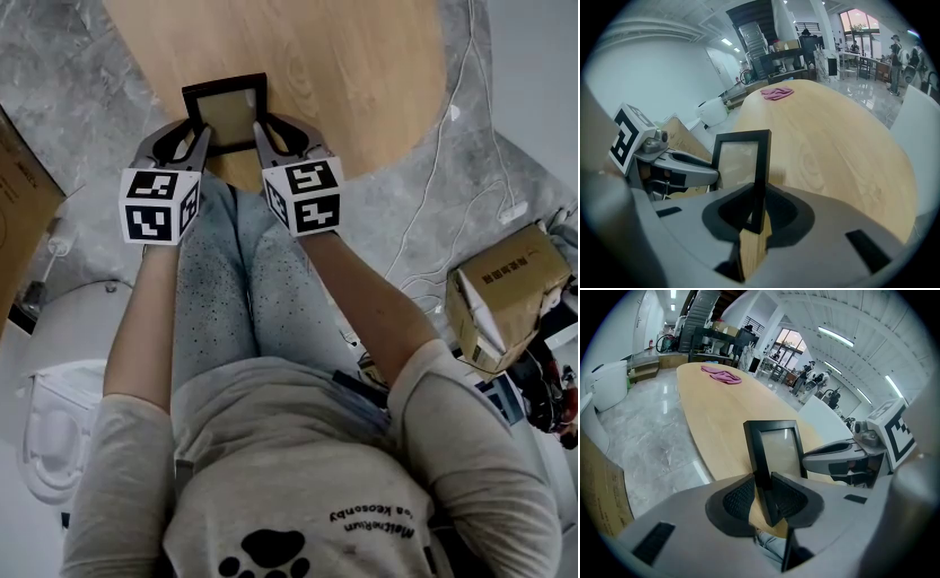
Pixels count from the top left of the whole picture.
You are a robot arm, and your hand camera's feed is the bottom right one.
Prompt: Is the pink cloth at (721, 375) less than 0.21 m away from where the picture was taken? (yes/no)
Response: no

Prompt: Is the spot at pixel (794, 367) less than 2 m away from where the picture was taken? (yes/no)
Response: no

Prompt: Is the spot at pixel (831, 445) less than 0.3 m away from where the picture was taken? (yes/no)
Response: yes

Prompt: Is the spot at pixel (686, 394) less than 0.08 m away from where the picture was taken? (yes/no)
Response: no

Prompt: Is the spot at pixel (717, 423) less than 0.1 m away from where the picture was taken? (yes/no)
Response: no

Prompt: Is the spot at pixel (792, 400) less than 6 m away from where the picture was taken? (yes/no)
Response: yes

